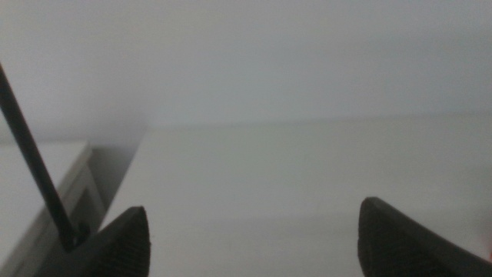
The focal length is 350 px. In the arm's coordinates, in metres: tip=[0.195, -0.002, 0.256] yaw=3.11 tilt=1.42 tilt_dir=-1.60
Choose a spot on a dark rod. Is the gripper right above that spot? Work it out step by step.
Dark rod: pixel (34, 166)
Spot straight below the gripper: below the image
Error right in the image: about -0.287 m
Error up in the image: about 0.290 m
Image right, in the arm's axes = (cos(yaw), sin(yaw)) = (cos(3.11), sin(3.11)) = (-1.000, 0.032)
Image up, in the arm's axes = (-sin(yaw), cos(yaw)) = (-0.032, -1.000)
Move = error right * image right + error up * image up = -0.287 * (-1.000, 0.032) + 0.290 * (-0.032, -1.000) = (0.278, -0.299) m
Goal = tip + move = (0.195, -0.002) + (0.278, -0.299) = (0.473, -0.301) m
Distance to move = sqrt(0.278^2 + (-0.299)^2) = 0.408 m
Lined up (within 0.02 m)? 0.408 >= 0.02, so no
